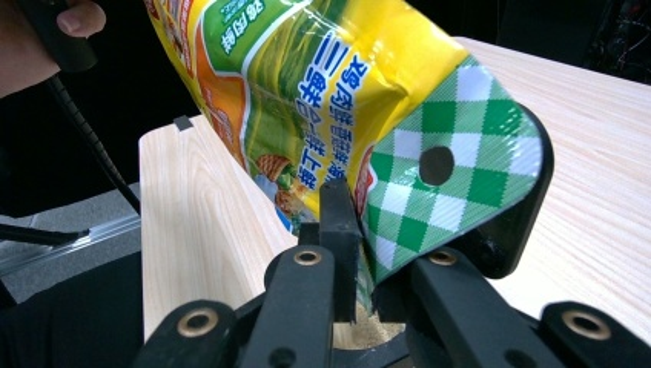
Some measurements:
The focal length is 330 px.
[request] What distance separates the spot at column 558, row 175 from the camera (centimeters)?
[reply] 30.5cm
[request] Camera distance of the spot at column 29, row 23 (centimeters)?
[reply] 21.1cm
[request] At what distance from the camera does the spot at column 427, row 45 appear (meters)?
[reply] 0.070m
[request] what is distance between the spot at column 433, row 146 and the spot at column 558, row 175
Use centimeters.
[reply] 30.2cm
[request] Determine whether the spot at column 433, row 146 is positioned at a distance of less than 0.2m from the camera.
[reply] yep
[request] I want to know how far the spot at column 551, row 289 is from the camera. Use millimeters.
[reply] 223mm
